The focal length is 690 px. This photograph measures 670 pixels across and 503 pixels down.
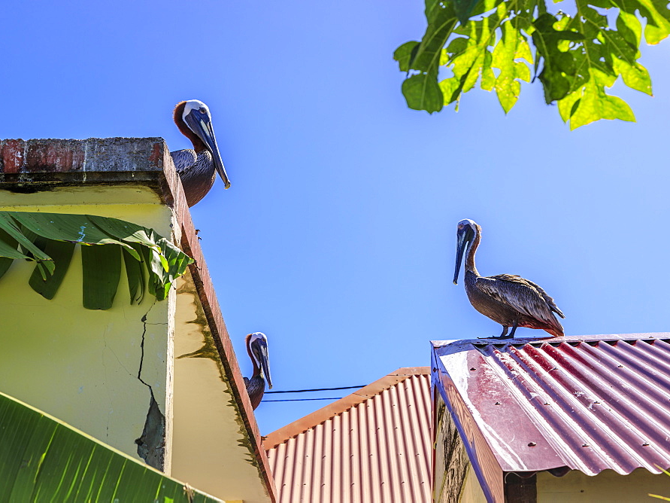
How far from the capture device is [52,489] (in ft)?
6.01

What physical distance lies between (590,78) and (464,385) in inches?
137

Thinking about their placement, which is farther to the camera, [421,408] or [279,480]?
[421,408]

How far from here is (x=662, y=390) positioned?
4.67 metres

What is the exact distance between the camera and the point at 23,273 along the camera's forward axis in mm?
2985

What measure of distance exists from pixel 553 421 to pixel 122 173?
283 cm

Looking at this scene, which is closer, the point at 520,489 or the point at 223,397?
the point at 520,489

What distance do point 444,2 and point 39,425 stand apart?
1.55 meters

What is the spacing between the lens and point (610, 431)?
3.93 m

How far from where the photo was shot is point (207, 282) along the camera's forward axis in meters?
3.66

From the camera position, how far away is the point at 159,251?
9.13 feet

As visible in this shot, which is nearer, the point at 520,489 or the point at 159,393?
the point at 159,393

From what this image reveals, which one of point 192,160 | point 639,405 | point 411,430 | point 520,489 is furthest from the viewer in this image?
point 411,430

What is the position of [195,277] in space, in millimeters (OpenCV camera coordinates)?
(-704, 131, 3445)

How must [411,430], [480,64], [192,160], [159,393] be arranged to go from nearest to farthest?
[480,64], [159,393], [192,160], [411,430]

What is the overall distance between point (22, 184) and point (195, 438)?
2.61 meters

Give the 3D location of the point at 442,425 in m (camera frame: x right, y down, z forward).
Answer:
(0.95, 1.54, 6.08)

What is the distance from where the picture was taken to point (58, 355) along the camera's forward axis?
2895 millimetres

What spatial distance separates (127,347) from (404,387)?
777 centimetres

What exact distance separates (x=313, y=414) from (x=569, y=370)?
5.14 m

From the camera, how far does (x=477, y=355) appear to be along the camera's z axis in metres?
5.60

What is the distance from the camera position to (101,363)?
2878mm

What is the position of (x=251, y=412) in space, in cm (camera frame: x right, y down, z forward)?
(-59, 113, 483)
